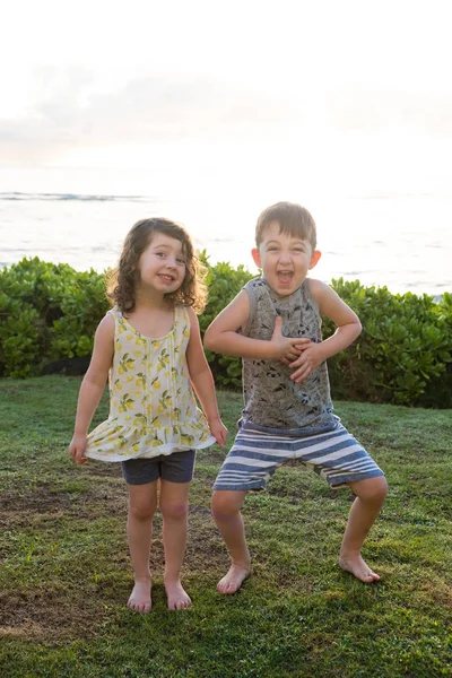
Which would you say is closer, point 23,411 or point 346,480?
point 346,480

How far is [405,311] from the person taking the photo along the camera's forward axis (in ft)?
21.7

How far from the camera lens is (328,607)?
3127 mm

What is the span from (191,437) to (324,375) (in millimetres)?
715

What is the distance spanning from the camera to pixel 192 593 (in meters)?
3.28

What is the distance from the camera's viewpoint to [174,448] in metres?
3.12

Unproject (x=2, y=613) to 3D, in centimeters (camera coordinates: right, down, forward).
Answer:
(-92, 113, 311)

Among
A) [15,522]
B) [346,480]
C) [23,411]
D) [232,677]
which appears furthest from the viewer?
[23,411]

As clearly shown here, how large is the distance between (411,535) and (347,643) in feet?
3.51

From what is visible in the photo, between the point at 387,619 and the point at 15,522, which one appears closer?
the point at 387,619

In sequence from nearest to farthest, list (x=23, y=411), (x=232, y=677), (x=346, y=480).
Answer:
1. (x=232, y=677)
2. (x=346, y=480)
3. (x=23, y=411)

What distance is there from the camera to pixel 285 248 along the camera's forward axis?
3.25 meters

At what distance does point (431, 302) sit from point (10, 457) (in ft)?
12.7

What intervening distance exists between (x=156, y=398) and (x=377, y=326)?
3647 mm

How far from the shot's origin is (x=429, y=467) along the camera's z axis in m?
4.77

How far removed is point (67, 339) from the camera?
7.20m

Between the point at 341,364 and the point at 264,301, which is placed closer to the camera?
the point at 264,301

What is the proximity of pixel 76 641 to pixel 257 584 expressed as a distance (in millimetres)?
834

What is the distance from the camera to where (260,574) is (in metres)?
3.42

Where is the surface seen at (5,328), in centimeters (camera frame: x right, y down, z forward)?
(-212, -10, 722)

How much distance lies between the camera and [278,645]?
2.87 m

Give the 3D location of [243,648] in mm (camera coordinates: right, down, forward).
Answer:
(67, 1178, 2863)

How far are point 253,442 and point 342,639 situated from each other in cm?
88
